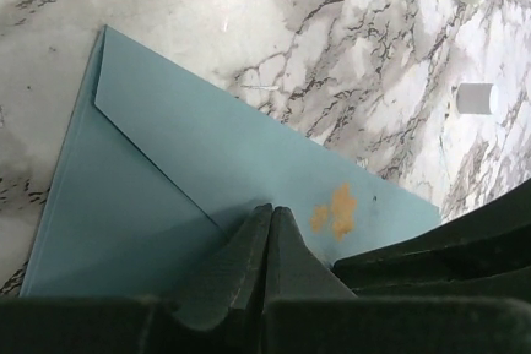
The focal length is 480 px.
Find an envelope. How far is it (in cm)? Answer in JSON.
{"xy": [169, 159], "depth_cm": 12.3}
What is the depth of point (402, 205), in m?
0.246
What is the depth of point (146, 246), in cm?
12.0
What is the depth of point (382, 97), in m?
0.219
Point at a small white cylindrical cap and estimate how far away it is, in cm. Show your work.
Location: (477, 98)
Edges: (456, 99), (498, 99)
Size in the image = 498 - 456 = 42 px
Actual size: about 2.6 cm
Depth = focal length * actual size / size in the image = 480 * 2.6 / 42 = 29.7 cm
